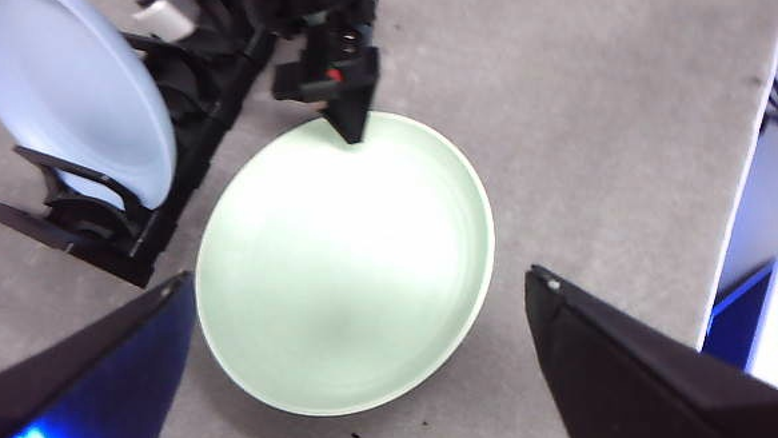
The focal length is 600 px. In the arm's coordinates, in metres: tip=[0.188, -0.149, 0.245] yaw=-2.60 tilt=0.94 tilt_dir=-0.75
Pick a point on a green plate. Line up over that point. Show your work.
Green plate: pixel (346, 262)
Going straight down, the gripper lands at: (522, 426)
Offset right in the picture ≈ -0.098 m
Offset up in the picture ≈ 0.105 m
Picture right, in the arm's axes = (cos(yaw), sin(yaw)) = (cos(-2.60), sin(-2.60)) = (-0.857, -0.516)
Picture up, in the arm's axes = (-sin(yaw), cos(yaw)) = (0.516, -0.857)
Move = offset right · picture right + offset up · picture up = -0.098 · (-0.857, -0.516) + 0.105 · (0.516, -0.857) = (0.138, -0.039) m
Target = tip + move = (0.188, -0.149) + (0.138, -0.039) = (0.326, -0.188) m
Distance to move = √(0.138² + (-0.039)²) = 0.143 m
Lined up already (within 0.02 m)? 0.143 ≥ 0.02, so no
